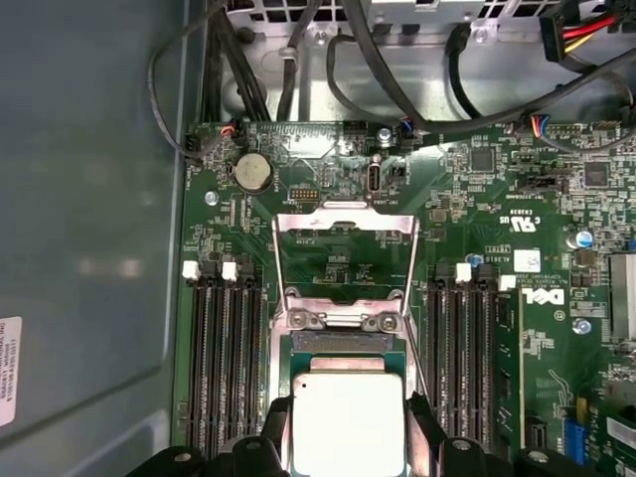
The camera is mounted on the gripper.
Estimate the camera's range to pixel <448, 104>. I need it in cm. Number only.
22.6
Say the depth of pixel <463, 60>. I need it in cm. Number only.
22.5
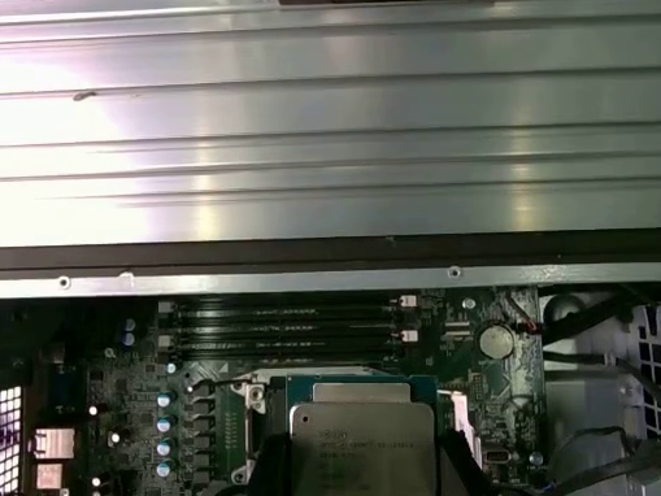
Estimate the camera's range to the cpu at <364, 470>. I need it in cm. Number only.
15.2
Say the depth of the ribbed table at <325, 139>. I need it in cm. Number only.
36.2
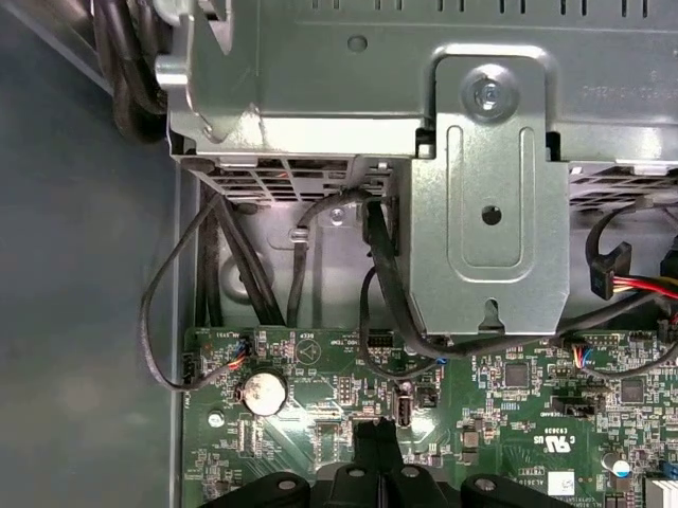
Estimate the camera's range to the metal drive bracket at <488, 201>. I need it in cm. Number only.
12.5
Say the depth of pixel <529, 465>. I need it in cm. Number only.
20.4
